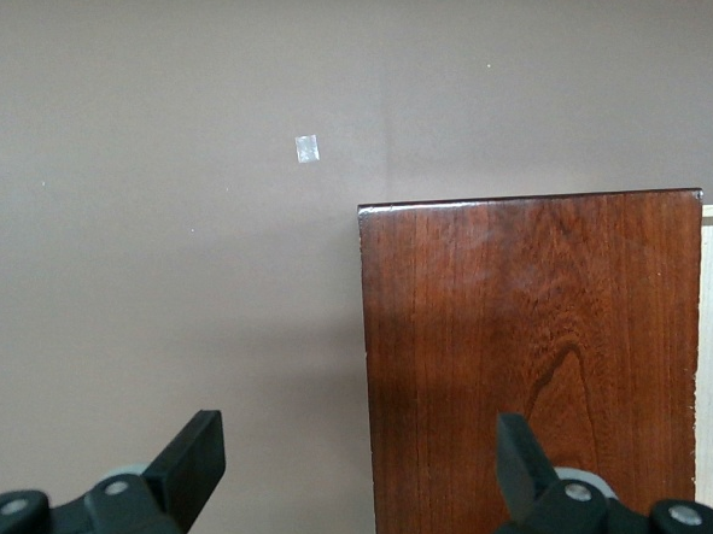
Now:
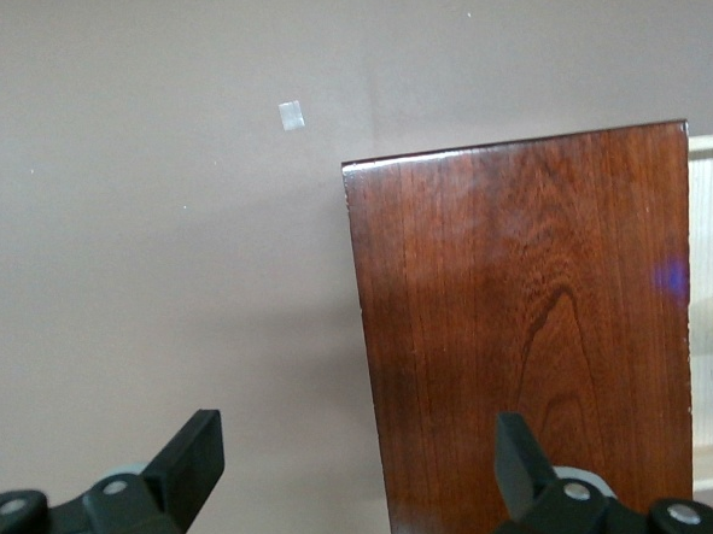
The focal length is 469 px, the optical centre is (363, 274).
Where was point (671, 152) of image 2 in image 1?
[685, 219]
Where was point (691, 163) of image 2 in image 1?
[703, 229]
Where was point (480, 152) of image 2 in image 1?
[496, 205]
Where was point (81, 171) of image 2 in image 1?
[93, 187]
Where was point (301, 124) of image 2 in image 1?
[315, 158]
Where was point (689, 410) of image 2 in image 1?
[692, 479]
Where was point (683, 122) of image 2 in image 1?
[698, 190]
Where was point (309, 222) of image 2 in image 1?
[316, 255]
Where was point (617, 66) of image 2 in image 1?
[629, 126]
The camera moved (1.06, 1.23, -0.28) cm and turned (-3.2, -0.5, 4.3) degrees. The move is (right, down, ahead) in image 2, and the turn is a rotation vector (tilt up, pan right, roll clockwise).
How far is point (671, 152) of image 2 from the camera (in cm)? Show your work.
In image 1: (685, 219)
Lens distortion: small
With the camera's turn undone = (685, 219) rotated by (3.2, 0.5, -4.3) degrees = (688, 167)
Shift in x = 688 - 671 = 17 px
Pixels from centre = 688 - 363 = 325 px
Depth = (focal length · move right - pixels from centre · move ahead) / shift = (469 · 1.06 - 325 · (-0.28)) / 17 = (497.14 - (-91)) / 17 = 588.14 / 17 = 34.6 cm
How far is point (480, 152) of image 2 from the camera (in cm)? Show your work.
In image 1: (496, 205)
Lens distortion: small
With the camera's turn undone = (496, 205) rotated by (3.2, 0.5, -4.3) degrees = (495, 168)
Shift in y = 168 - 152 = 16 px
Pixels from centre = 168 - 274 = -106 px
Depth = (focal length · move down - pixels from centre · move ahead) / shift = (469 · 1.23 - (-106) · (-0.28)) / 16 = (576.87 - 29.68) / 16 = 547.19 / 16 = 34.2 cm
